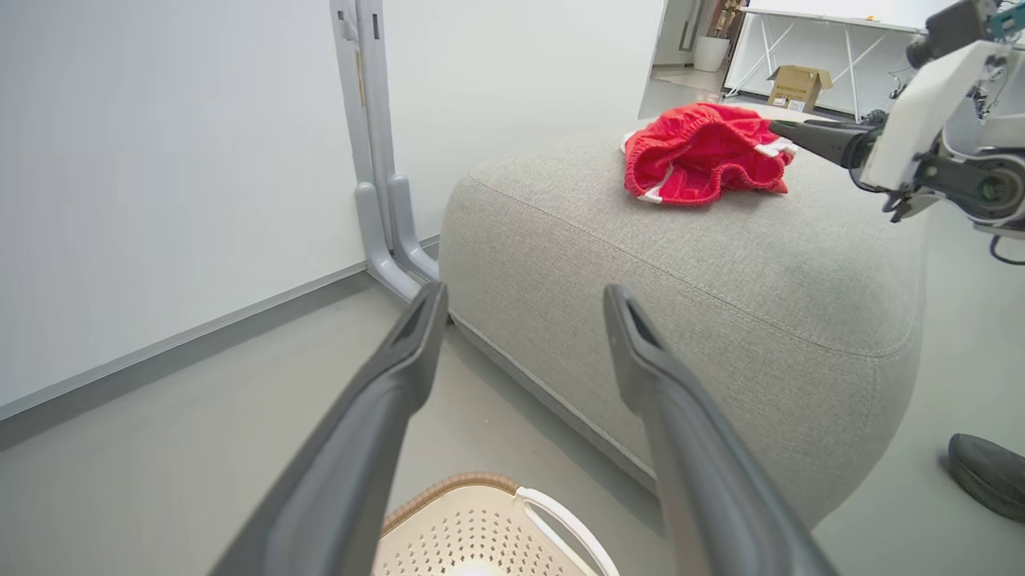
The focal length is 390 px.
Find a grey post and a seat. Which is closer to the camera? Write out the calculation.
Grey post: pixel (373, 143), depth ≈ 68.6 cm
Seat: pixel (720, 263), depth ≈ 35.8 cm
Depths: 35.8 < 68.6
Closer: seat
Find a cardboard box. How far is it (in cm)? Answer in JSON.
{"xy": [799, 84], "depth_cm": 261.0}
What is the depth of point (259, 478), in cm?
48.8
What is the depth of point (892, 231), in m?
0.422
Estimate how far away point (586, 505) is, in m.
0.500
